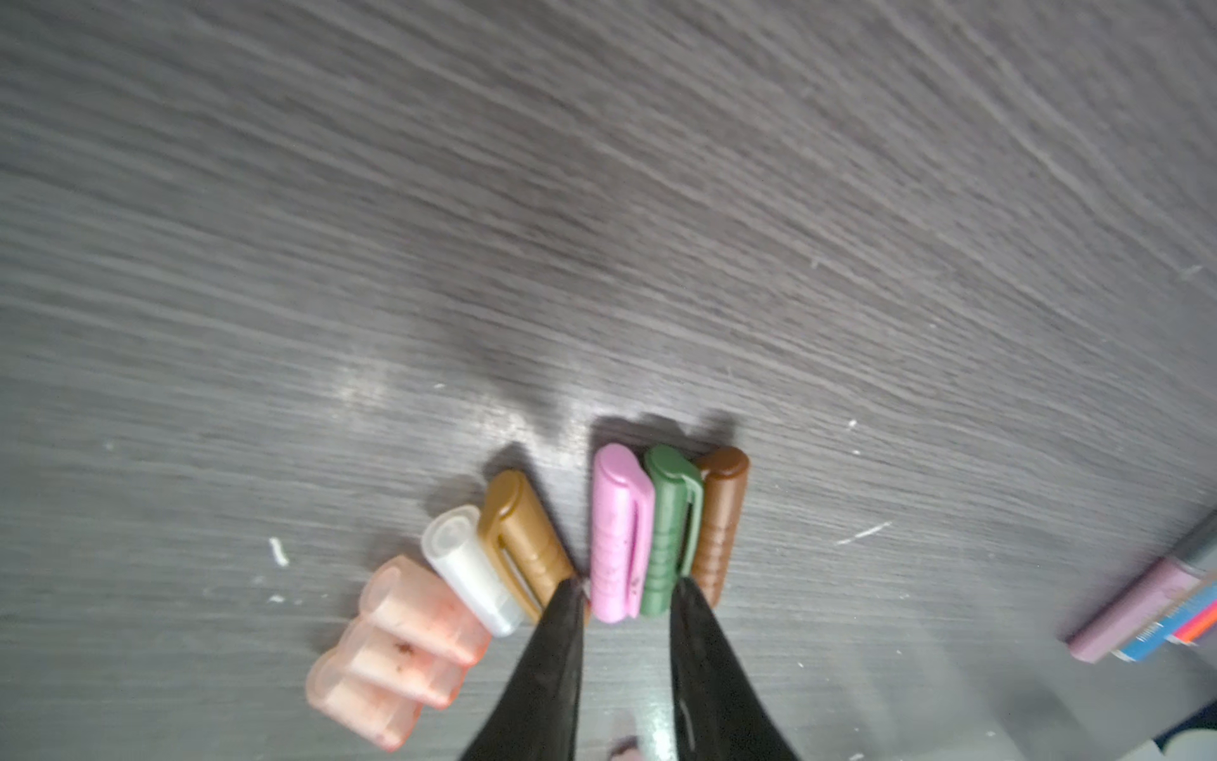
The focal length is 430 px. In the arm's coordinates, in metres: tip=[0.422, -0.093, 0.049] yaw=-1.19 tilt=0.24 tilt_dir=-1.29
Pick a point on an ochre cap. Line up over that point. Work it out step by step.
Ochre cap: pixel (521, 534)
Spot straight below the gripper: (600, 528)
Error right in the picture ≈ -0.020 m
Error up in the picture ≈ 0.004 m
Picture right, in the arm's axes = (cos(yaw), sin(yaw)) = (cos(-1.19), sin(-1.19)) = (0.372, -0.928)
Picture up, in the arm's axes = (-sin(yaw), cos(yaw)) = (0.928, 0.372)
Move = error right × picture right + error up × picture up = -0.020 × (0.372, -0.928) + 0.004 × (0.928, 0.372) = (-0.004, 0.020) m
Goal = tip + move = (0.422, -0.093) + (-0.004, 0.020) = (0.418, -0.073) m
Length of the move = √((-0.004)² + 0.020²) = 0.02040 m
Lined up before the move (within 0.02 m)? 0.02040 ≥ 0.02, so no
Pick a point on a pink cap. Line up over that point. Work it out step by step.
Pink cap: pixel (617, 534)
Spot straight below the gripper: (600, 528)
Error right in the picture ≈ 0.005 m
Error up in the picture ≈ -0.002 m
Picture right, in the arm's axes = (cos(yaw), sin(yaw)) = (cos(-1.19), sin(-1.19)) = (0.372, -0.928)
Picture up, in the arm's axes = (-sin(yaw), cos(yaw)) = (0.928, 0.372)
Move = error right × picture right + error up × picture up = 0.005 × (0.372, -0.928) + (-0.002) × (0.928, 0.372) = (0.000, -0.005) m
Goal = tip + move = (0.422, -0.093) + (0.000, -0.005) = (0.422, -0.098) m
Length of the move = √(0.000² + (-0.005)²) = 0.005 m
Lined up before the move (within 0.02 m)? 0.005 < 0.02, so yes
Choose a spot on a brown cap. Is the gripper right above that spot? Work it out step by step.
Brown cap: pixel (721, 520)
Spot straight below the gripper: (600, 528)
Error right in the picture ≈ 0.036 m
Error up in the picture ≈ -0.005 m
Picture right, in the arm's axes = (cos(yaw), sin(yaw)) = (cos(-1.19), sin(-1.19)) = (0.372, -0.928)
Picture up, in the arm's axes = (-sin(yaw), cos(yaw)) = (0.928, 0.372)
Move = error right × picture right + error up × picture up = 0.036 × (0.372, -0.928) + (-0.005) × (0.928, 0.372) = (0.009, -0.035) m
Goal = tip + move = (0.422, -0.093) + (0.009, -0.035) = (0.431, -0.128) m
Length of the move = √(0.009² + (-0.035)²) = 0.036 m
Lined up (within 0.02 m)? 0.036 ≥ 0.02, so no
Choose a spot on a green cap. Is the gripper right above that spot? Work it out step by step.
Green cap: pixel (668, 526)
Spot straight below the gripper: (600, 528)
Error right in the picture ≈ 0.019 m
Error up in the picture ≈ -0.003 m
Picture right, in the arm's axes = (cos(yaw), sin(yaw)) = (cos(-1.19), sin(-1.19)) = (0.372, -0.928)
Picture up, in the arm's axes = (-sin(yaw), cos(yaw)) = (0.928, 0.372)
Move = error right × picture right + error up × picture up = 0.019 × (0.372, -0.928) + (-0.003) × (0.928, 0.372) = (0.004, -0.019) m
Goal = tip + move = (0.422, -0.093) + (0.004, -0.019) = (0.426, -0.112) m
Length of the move = √(0.004² + (-0.019)²) = 0.019 m
Lined up (within 0.02 m)? 0.019 < 0.02, so yes
